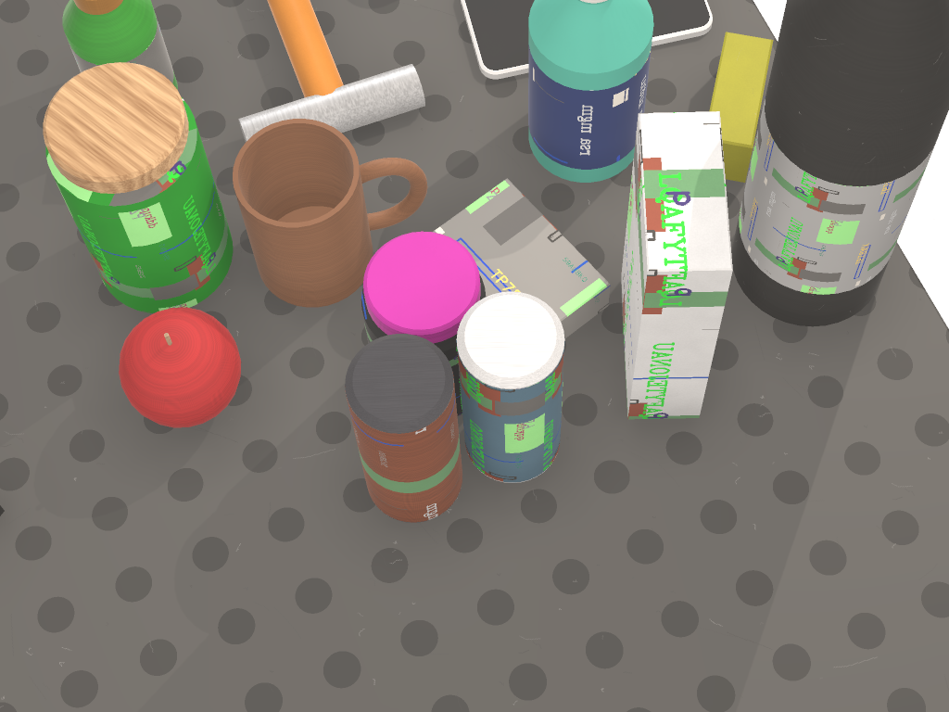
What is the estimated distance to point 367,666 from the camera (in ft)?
2.984

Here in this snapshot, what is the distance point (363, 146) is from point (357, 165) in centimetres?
11.8

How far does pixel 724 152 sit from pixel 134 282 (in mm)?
347

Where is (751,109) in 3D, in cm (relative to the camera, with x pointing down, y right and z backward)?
(-14.3, 16.1, -100.4)

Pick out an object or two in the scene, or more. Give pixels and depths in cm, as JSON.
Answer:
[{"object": "can", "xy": [406, 425], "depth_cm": 82.4}, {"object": "jar", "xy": [138, 185], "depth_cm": 87.9}]

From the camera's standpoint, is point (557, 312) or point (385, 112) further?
point (385, 112)

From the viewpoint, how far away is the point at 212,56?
1.080 metres

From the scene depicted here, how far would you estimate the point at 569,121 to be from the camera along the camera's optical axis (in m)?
0.977

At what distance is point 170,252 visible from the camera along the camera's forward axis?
939 mm

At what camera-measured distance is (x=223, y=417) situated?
973 mm

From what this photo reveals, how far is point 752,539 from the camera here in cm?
93.4

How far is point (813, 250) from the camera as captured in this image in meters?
0.911

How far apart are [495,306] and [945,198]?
40.02 inches

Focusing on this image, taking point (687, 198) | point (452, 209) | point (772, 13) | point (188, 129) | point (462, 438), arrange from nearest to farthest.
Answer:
point (687, 198) < point (188, 129) < point (462, 438) < point (452, 209) < point (772, 13)

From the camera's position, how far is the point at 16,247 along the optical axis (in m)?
1.024

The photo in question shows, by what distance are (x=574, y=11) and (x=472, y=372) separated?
0.700ft

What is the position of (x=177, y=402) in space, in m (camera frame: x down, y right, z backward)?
(0.025, -0.160, -0.926)

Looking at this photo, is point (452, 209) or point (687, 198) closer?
point (687, 198)
